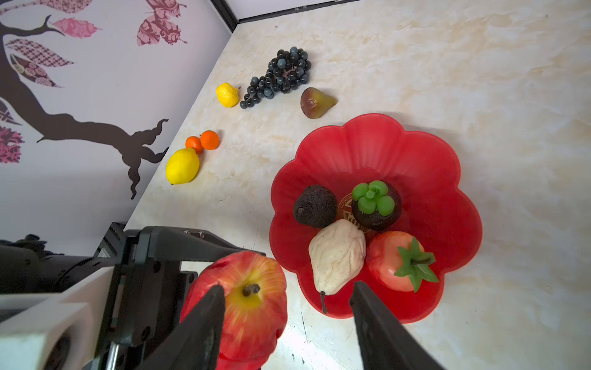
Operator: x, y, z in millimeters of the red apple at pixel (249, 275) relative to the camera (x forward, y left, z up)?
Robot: [133, 25, -58]
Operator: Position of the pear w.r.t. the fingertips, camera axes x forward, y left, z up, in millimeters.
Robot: [281, -52, 179]
